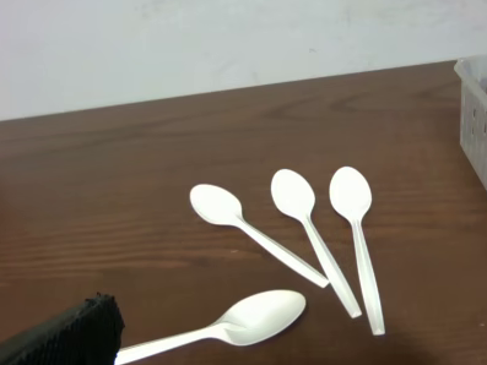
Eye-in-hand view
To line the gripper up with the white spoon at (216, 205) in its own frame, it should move 8 cm to the left and 12 cm down.
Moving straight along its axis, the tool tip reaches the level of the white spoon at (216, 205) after 25 cm.
